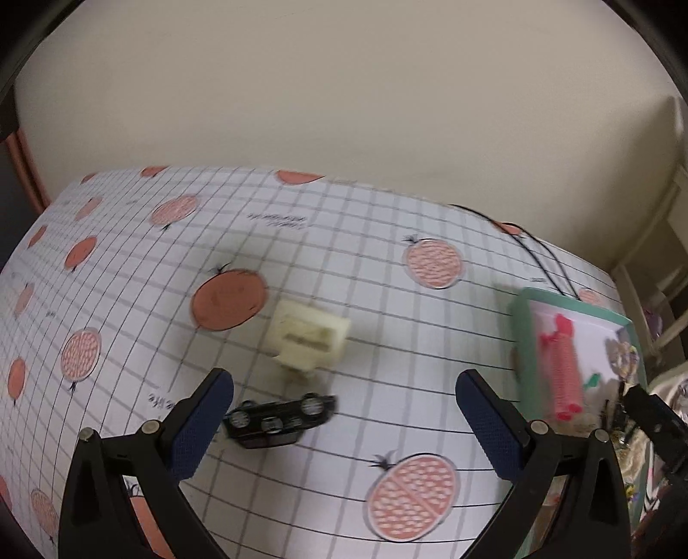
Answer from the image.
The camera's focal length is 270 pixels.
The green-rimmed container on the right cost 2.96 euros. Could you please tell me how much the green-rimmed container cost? The green-rimmed container cost 2.96 euros.
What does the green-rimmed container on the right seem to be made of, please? It looks like plastic.
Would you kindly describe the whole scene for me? A surface with a white covering, printed with grid lines and reddish fruit, stands against a plain pale wall. A small dark item and a pale yellow item lie near the middle, and a green-rimmed container of assorted things is on the right. Parts of a black gripper reach in from the bottom of the view.
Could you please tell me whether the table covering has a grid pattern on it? Yes, the covering has a pattern of thin grid lines.
camera-to-spot at pixel (239,292) minus camera-to-spot at pixel (387,451)? I need it in centimetres. Just the number. 6.4
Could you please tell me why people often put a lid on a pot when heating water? A lid keeps the heat in, so the water boils sooner.
Which object lies further away from the lens, the spot at pixel (343,145) or the black toy car at (280,419)? spot at pixel (343,145)
